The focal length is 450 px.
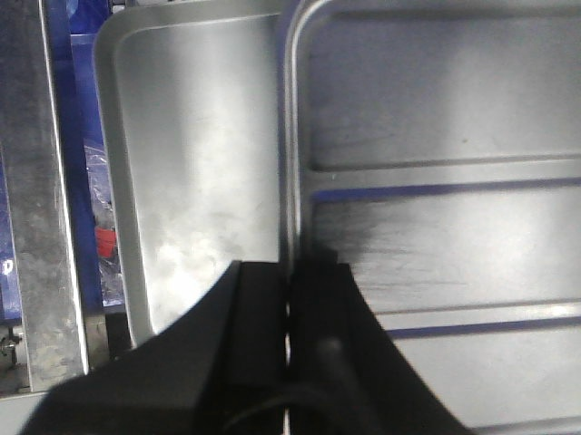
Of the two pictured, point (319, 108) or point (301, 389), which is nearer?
point (301, 389)

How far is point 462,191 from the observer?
134 mm

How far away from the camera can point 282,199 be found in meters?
0.12

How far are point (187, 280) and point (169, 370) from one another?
0.757 feet

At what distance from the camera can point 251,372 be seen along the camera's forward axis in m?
0.07

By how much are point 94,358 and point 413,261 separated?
225 millimetres

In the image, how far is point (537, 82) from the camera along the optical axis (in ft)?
0.42

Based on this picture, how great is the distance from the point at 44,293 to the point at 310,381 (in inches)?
9.60

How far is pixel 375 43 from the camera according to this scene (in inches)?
4.80

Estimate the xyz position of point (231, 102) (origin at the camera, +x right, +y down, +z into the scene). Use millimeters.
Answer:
(-31, -61, 287)

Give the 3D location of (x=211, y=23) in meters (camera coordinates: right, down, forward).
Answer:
(-0.048, -0.122, 0.315)

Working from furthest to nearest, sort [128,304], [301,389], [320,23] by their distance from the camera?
[128,304] > [320,23] > [301,389]

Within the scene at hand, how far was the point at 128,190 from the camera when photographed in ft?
0.96

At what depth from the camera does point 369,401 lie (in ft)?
0.21

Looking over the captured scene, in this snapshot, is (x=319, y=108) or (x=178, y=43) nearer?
(x=319, y=108)

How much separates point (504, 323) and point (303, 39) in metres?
0.11

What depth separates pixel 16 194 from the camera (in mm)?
270

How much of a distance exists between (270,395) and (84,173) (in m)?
0.24

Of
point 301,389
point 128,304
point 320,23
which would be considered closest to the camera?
point 301,389

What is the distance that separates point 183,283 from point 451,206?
0.647 ft

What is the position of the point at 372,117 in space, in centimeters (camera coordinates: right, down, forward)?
(2.6, -2.3, 12.6)

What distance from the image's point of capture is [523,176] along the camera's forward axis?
0.13 metres

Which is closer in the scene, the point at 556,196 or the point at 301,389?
the point at 301,389
